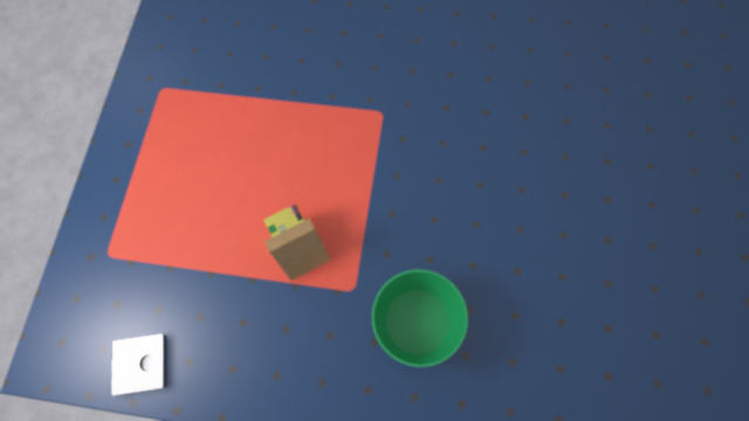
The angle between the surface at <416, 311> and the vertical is 90 degrees.
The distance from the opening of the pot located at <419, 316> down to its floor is 2.1 inches.
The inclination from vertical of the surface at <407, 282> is 15 degrees.
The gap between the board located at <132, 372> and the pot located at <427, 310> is 10.4 inches.
